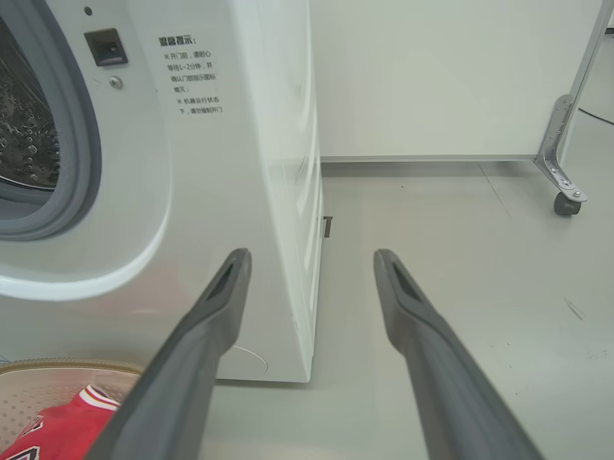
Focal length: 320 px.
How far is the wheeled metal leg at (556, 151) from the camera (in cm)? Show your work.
Real span: about 23.3 cm
Opposite edges: (552, 114), (565, 214)
Span in pixels = sqrt((565 - 552)^2 + (214 - 114)^2) = 101 px
Distance from the camera = focal length * real span / span in pixels = 320 * 23.3 / 101 = 73.8 cm
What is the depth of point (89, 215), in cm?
28.6
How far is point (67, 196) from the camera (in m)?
0.266
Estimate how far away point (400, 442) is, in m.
0.400
